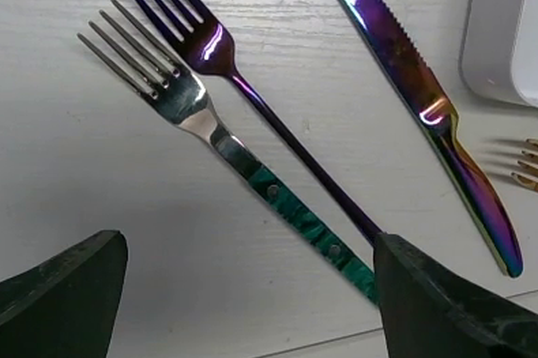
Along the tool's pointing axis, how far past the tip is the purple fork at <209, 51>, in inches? 4.7 in
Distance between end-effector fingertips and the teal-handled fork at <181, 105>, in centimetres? 11.7 cm
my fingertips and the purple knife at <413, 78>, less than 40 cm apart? yes
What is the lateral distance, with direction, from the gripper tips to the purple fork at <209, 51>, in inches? left by 0.9 in
